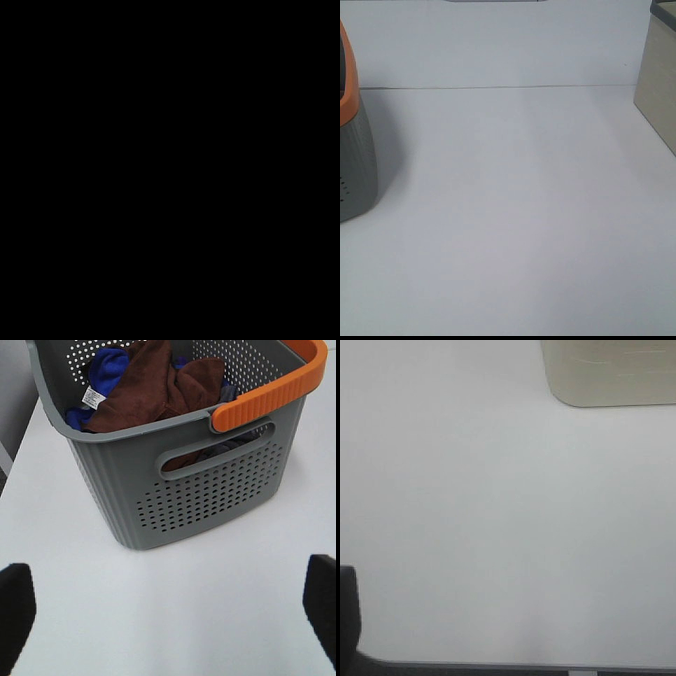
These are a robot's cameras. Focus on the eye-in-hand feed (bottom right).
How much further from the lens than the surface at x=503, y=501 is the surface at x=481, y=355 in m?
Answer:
0.081 m
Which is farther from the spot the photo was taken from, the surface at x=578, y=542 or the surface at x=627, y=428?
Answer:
The surface at x=627, y=428
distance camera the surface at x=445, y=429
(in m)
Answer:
0.428 m
